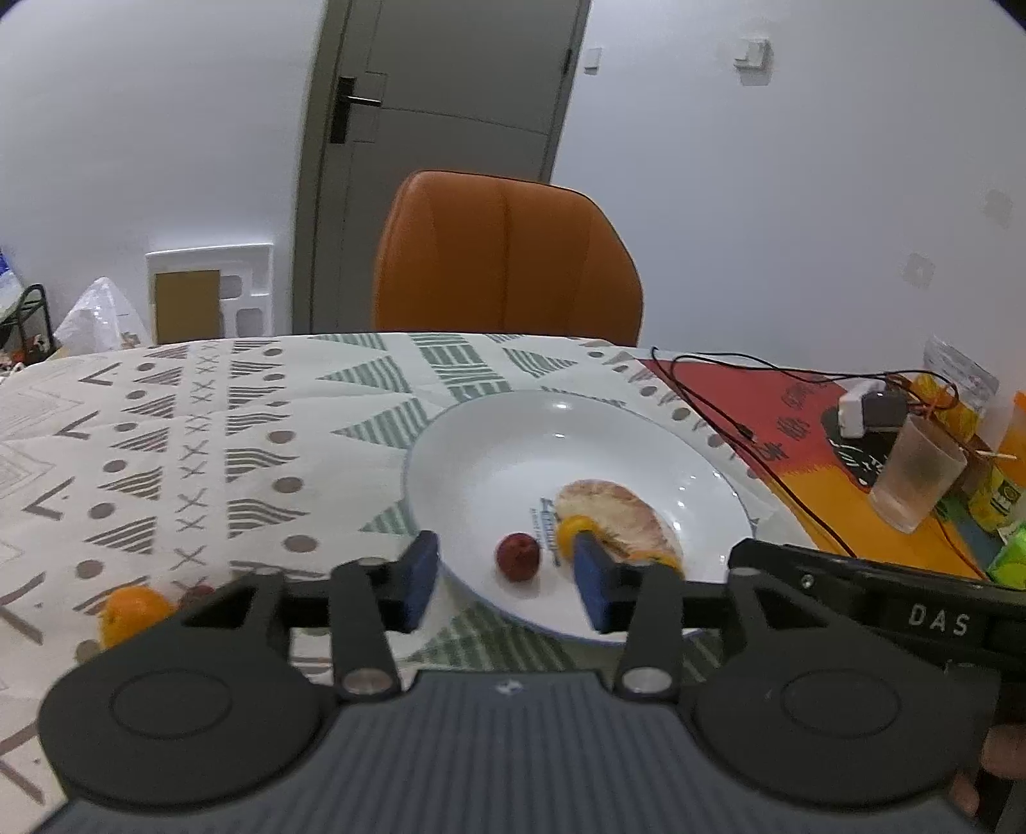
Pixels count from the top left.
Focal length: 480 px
Could you estimate the x, y, z coordinates of the plastic cup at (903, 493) relative to the camera? I'd like them in cm, and the axes are x right, y down, z forward. -> (40.1, 6.6, 35.8)
